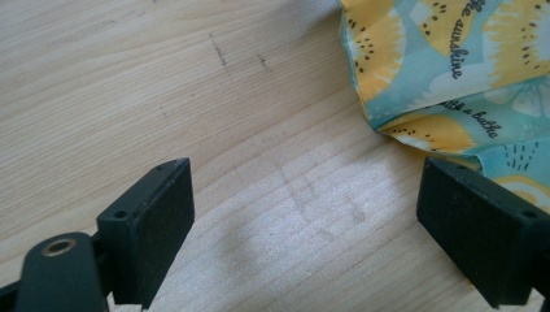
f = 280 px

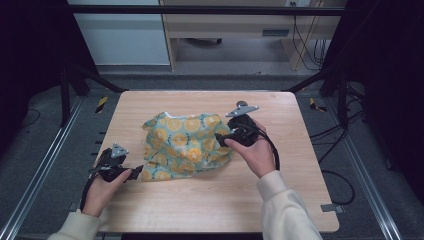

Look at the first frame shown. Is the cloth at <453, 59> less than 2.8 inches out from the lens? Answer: no
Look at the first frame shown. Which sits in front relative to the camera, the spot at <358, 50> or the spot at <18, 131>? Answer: The spot at <358, 50> is nearer.
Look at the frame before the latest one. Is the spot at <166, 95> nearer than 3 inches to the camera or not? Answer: no
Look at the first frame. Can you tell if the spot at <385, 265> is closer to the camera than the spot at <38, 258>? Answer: no
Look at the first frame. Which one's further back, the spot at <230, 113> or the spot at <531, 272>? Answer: That would be the spot at <230, 113>.
